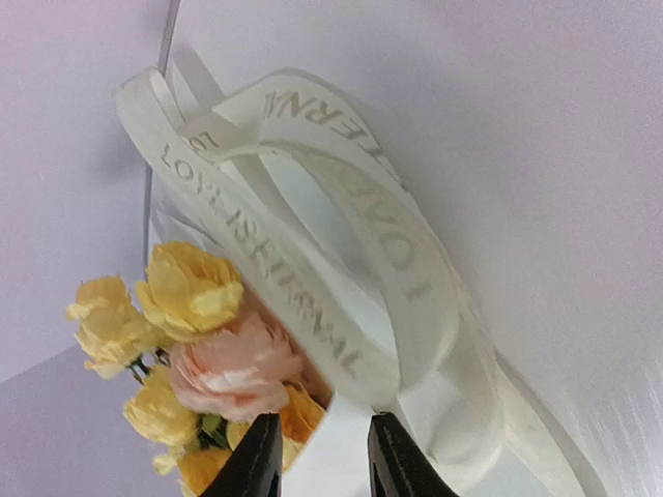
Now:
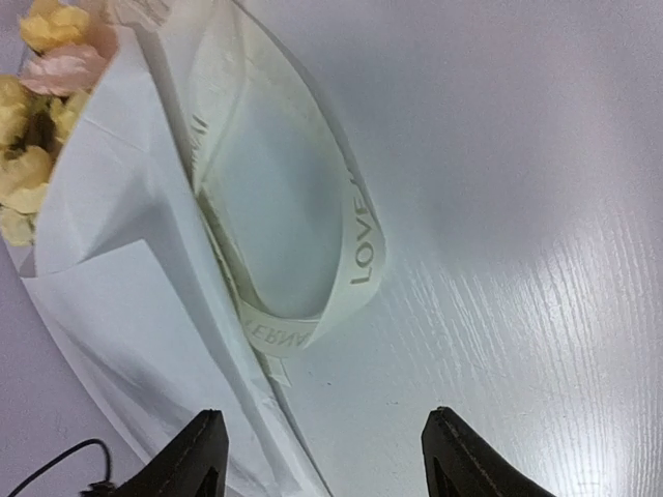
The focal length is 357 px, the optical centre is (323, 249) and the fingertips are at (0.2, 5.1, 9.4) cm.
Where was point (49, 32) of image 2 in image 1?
[192, 326]
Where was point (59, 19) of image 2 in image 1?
[202, 305]
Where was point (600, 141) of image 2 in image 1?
out of view
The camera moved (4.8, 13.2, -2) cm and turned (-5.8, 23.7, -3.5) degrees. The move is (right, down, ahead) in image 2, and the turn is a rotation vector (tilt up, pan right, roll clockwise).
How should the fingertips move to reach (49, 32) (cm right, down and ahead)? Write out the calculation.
Match in image 1: (192, 326)
Lens distortion: too large to triangulate
Estimated depth ≈ 13.4 cm
Right of the camera ≈ -15.6 cm
Down from the camera ≈ -12.3 cm
Offset = (right, down, depth) − fingertips = (-15.6, -12.3, 13.4) − (0.2, 5.1, 9.4) = (-15.8, -17.4, 4.0) cm
Between the fingers? no
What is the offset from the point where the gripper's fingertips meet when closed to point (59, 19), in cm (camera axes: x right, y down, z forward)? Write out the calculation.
Match in image 1: (202, 305)
Lens distortion: too large to triangulate
Estimated depth ≈ 13.5 cm
Right of the camera ≈ -15.1 cm
Down from the camera ≈ -13.2 cm
Offset = (right, down, depth) − fingertips = (-15.1, -13.2, 13.5) − (0.2, 5.1, 9.4) = (-15.3, -18.3, 4.1) cm
Between the fingers? no
